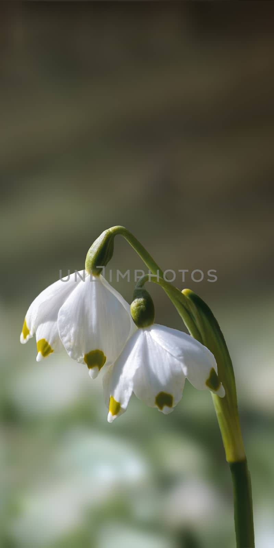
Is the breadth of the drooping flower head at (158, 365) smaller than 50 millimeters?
yes
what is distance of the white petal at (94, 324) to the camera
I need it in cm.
16.0 centimeters
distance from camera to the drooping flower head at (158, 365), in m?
0.156 meters
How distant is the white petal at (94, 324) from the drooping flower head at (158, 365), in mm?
16 millimeters
